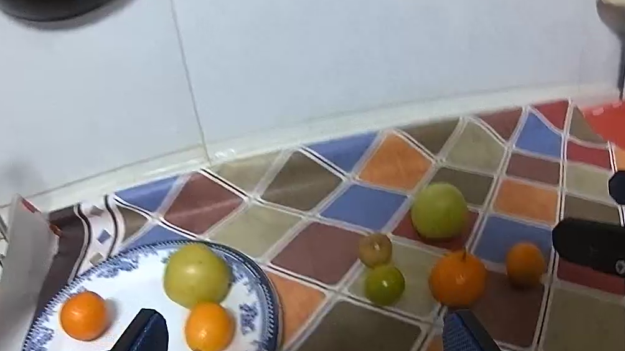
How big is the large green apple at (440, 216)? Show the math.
True size ≈ 5.3 cm
Endpoints: (430, 183), (448, 242)
Apparent size = sqrt((448 - 430)^2 + (242 - 183)^2) = 62 px
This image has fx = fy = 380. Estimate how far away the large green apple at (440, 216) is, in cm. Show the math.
Distance = focal length * true size / apparent size = 380 * 5.3 / 62 = 32.5 cm
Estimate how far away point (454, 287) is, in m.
0.244
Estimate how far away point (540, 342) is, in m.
0.215
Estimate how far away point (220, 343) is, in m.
0.237
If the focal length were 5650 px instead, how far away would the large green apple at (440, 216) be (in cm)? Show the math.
Distance = focal length * true size / apparent size = 5650 * 5.3 / 62 = 483.0 cm
